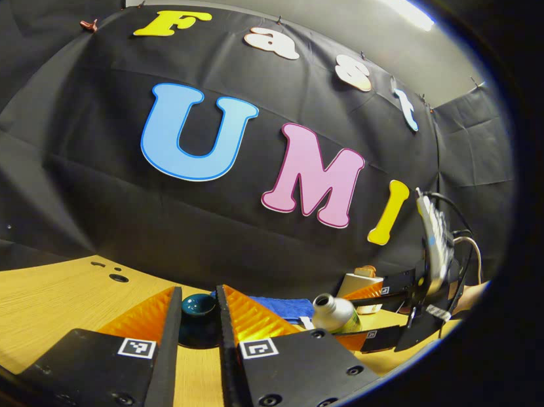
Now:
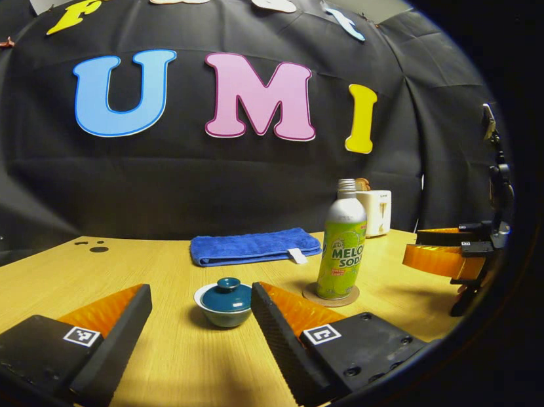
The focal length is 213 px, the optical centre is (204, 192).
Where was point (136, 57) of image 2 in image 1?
[220, 101]
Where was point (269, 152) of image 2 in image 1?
[306, 232]
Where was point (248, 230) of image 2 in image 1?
[259, 294]
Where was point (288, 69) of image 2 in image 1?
[347, 156]
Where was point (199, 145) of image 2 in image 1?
[250, 211]
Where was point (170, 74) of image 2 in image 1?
[247, 131]
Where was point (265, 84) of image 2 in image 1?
[325, 167]
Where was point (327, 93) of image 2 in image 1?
[370, 184]
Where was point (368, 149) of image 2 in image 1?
[384, 241]
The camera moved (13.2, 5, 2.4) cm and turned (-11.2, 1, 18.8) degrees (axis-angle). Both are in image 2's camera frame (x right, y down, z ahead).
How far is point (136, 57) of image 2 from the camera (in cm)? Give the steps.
In image 1: (220, 101)
Lens distortion: too large to triangulate
Depth ≈ 53.4 cm
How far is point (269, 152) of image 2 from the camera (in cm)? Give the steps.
In image 1: (306, 232)
Lens distortion: too large to triangulate
Depth ≈ 62.4 cm
